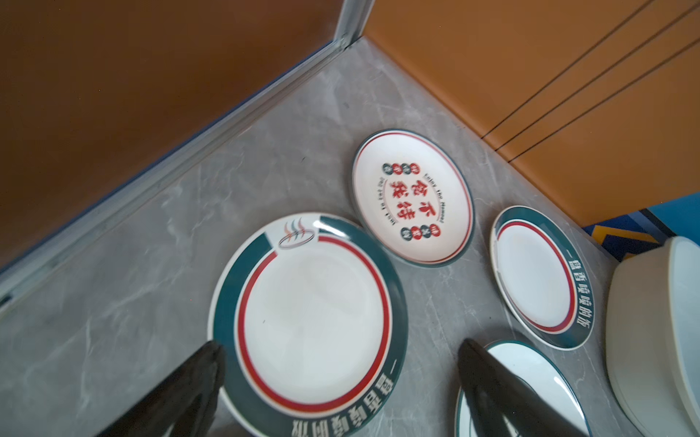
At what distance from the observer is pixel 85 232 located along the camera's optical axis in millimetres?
225

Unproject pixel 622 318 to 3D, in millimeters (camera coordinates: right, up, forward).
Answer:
(435, -149, 378)

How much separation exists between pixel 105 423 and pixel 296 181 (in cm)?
25.9

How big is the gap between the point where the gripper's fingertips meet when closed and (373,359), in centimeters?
19.1

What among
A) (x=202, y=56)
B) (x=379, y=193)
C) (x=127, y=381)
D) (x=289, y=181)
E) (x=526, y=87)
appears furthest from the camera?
(x=526, y=87)

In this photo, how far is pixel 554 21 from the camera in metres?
0.349

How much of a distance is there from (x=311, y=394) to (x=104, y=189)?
26.6cm

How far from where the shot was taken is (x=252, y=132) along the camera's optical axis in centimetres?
31.6

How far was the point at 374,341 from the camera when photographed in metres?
0.266

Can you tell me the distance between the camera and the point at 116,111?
7.81 inches

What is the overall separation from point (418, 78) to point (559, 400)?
0.527 m

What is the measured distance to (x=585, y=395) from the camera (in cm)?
34.2

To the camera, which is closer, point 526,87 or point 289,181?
point 289,181

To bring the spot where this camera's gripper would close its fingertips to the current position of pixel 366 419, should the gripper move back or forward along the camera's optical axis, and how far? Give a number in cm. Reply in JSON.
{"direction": "forward", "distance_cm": 13.1}

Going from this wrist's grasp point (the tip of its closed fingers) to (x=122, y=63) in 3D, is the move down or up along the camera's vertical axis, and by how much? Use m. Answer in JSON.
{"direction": "up", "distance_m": 0.156}

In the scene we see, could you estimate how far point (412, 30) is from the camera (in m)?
0.451

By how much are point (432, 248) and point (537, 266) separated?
206mm

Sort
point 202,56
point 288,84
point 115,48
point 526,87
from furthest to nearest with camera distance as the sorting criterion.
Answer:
point 526,87, point 288,84, point 202,56, point 115,48

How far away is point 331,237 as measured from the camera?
288 mm

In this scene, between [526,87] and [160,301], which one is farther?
[526,87]

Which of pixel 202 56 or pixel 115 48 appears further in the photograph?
pixel 202 56

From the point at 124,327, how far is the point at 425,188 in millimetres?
380

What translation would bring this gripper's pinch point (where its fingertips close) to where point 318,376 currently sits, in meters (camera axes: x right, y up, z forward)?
(-0.021, -0.098, 0.147)

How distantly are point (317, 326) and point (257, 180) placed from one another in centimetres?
17.1

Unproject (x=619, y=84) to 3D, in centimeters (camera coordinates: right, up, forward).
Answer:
(40.4, 17.6, 35.5)

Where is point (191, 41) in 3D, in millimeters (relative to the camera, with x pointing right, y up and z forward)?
(-133, 144, 218)

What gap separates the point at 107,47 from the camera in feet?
0.557
